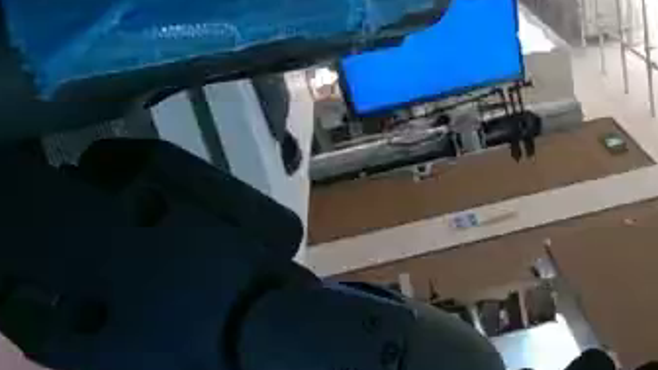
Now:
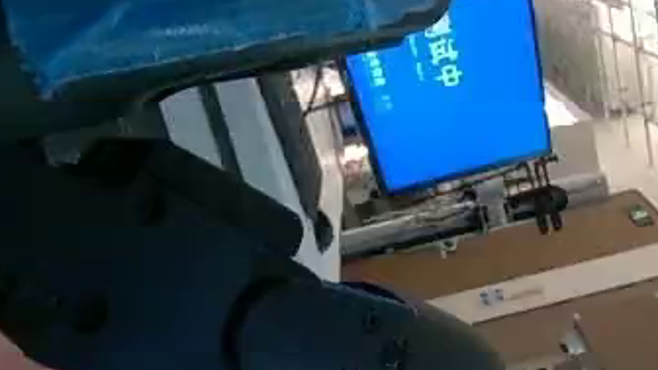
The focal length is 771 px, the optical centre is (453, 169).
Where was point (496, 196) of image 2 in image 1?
[469, 122]
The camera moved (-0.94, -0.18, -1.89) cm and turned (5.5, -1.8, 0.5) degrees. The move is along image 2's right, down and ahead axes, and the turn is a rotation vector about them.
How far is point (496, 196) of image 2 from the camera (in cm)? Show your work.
Same point in image 1: (469, 122)
Lens distortion: small
Without the rotation = (469, 122) rotated by (-5.5, 1.8, -0.5) degrees = (493, 196)
Parallax in x = 493 - 496 = -3 px, too small to triangulate
Depth by eye ≈ 302.2 cm
